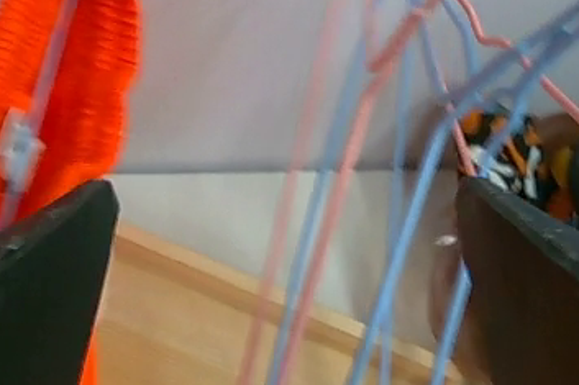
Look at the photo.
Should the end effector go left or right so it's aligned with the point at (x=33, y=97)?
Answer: Left.
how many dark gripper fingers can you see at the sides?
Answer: two, one on each side
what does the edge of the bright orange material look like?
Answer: it looks ridged or ruffled, with a wavy edge.
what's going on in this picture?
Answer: a blurry close-up looks past dark gripper fingers at pink and blue hangers, with bright orange material on the left and a light wood surface below.
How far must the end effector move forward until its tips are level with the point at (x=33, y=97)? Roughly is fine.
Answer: About 133 millimeters.
